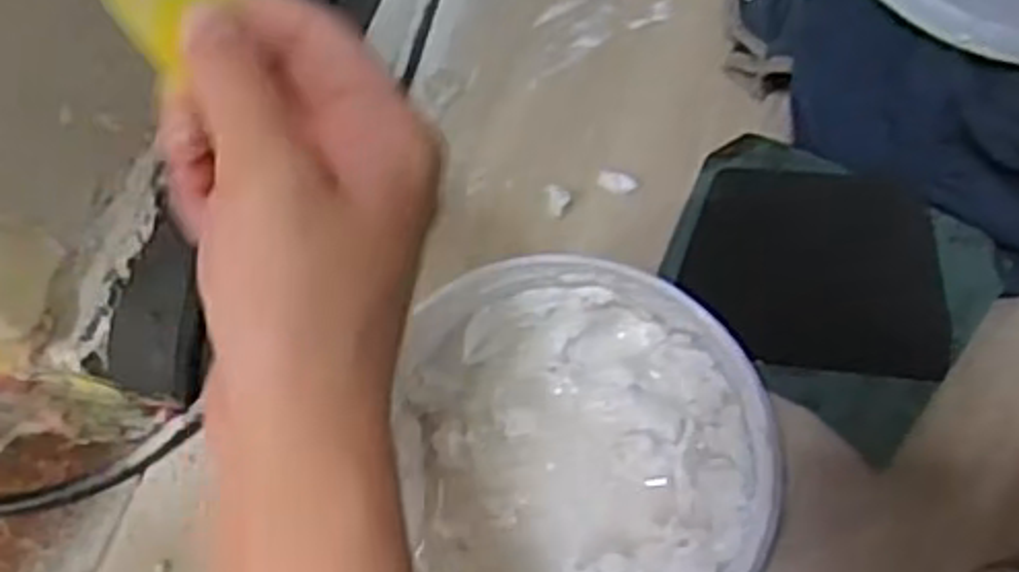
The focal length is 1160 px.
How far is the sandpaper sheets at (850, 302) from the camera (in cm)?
50.2
